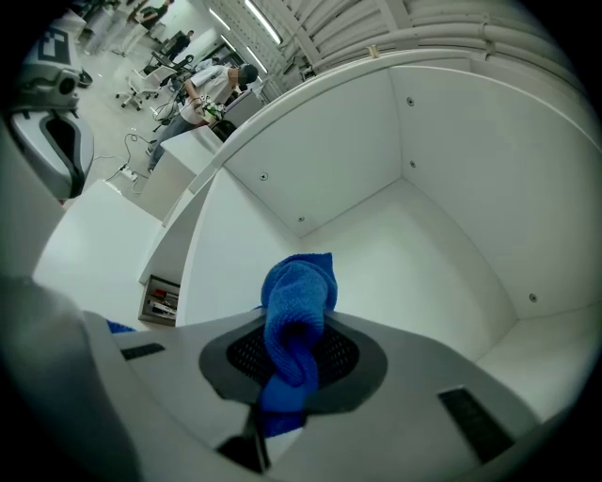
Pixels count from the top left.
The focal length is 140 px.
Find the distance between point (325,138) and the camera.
19.7 cm or so.
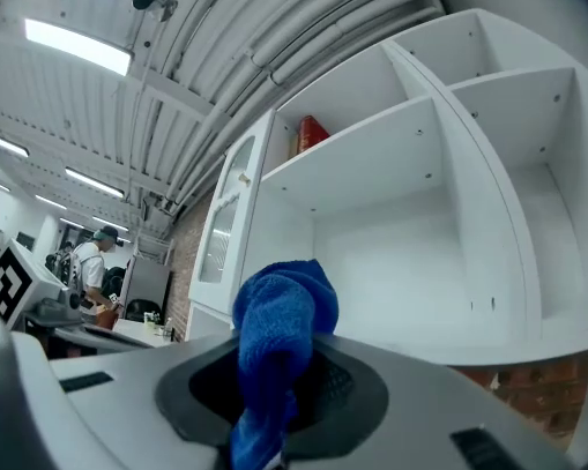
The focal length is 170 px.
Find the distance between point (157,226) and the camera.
343.4 cm or so.
